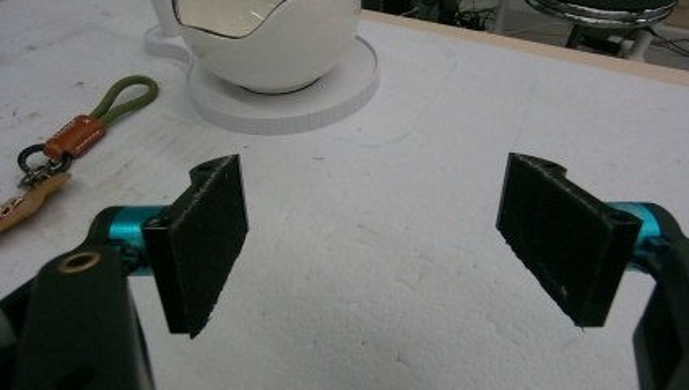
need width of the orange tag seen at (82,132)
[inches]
0.9 inches
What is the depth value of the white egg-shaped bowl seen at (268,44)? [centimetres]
22.1 centimetres
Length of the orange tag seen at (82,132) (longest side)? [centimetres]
4.0 centimetres
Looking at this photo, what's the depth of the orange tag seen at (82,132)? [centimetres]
25.2 centimetres
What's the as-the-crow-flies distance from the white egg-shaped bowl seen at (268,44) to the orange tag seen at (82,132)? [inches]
6.0 inches
